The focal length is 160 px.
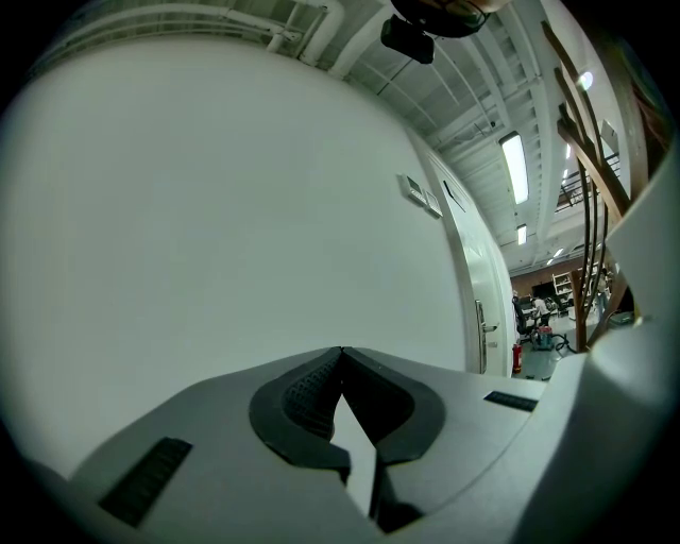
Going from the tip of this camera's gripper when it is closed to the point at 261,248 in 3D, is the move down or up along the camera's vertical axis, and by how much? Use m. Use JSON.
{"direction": "up", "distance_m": 0.080}

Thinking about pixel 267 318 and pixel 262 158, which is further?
pixel 262 158

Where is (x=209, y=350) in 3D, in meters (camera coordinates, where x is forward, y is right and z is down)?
(0.119, -0.125, 0.076)

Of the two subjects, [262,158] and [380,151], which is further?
[380,151]

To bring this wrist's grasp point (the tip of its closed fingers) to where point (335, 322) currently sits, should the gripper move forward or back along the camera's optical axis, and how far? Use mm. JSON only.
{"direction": "forward", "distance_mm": 87}

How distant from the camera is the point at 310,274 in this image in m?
0.196

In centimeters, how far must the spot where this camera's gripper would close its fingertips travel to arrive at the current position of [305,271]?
11.1

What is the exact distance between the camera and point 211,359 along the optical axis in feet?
0.386

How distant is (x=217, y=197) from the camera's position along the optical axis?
155 mm

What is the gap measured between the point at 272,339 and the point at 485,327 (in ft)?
2.805

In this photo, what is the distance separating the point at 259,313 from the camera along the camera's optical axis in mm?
154

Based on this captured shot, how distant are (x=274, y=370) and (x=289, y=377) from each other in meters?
0.011

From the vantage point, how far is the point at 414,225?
0.383m

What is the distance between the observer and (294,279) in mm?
184

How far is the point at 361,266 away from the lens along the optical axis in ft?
0.806

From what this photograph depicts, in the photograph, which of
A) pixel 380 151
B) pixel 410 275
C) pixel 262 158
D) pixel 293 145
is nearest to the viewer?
pixel 262 158

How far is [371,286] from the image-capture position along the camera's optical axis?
9.67 inches

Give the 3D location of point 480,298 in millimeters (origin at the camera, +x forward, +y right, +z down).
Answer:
(657, 709, 137)

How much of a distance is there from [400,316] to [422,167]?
2.303ft

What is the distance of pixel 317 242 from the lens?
214mm

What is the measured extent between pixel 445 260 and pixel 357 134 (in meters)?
0.459

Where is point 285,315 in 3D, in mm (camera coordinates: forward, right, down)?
(168, -61, 48)

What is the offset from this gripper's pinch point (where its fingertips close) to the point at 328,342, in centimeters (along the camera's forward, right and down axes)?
(7.6, -2.2, 3.4)

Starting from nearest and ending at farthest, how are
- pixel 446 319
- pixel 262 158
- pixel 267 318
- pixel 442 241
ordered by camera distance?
pixel 267 318 < pixel 262 158 < pixel 446 319 < pixel 442 241

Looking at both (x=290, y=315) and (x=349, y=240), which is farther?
(x=349, y=240)

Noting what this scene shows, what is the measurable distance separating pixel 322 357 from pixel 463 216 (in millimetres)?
1184

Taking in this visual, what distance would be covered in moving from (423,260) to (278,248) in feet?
1.063
